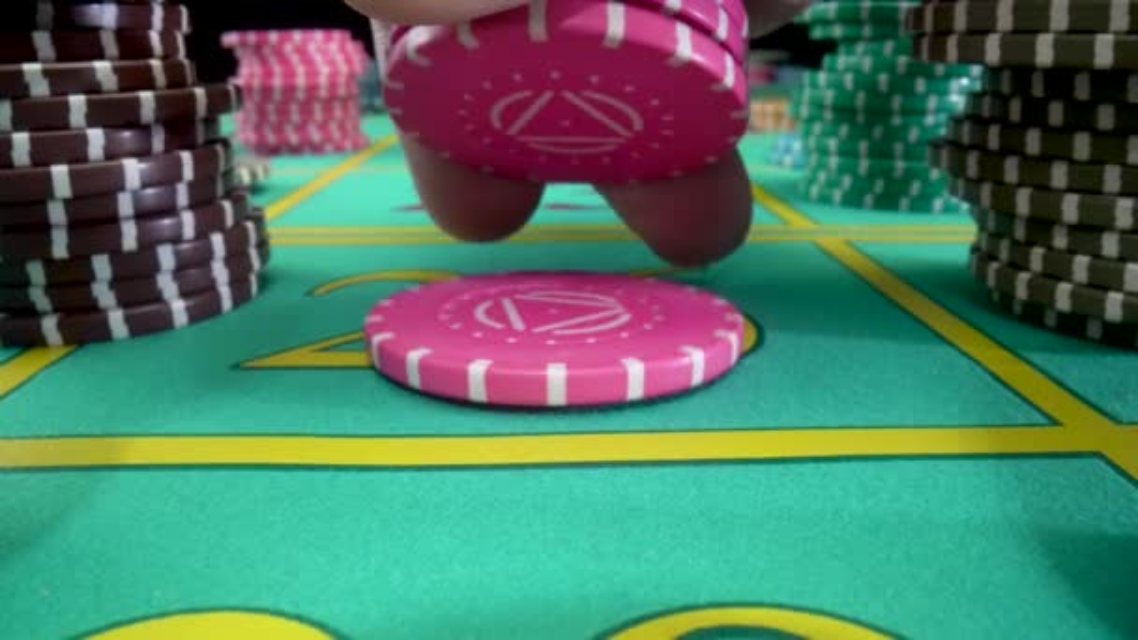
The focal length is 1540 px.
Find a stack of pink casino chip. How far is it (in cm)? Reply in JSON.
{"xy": [298, 90], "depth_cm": 40.1}
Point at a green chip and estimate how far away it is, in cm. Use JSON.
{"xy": [886, 83], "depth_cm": 29.5}
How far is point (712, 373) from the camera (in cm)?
19.3
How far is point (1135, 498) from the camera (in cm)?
17.2
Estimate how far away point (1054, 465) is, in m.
0.177
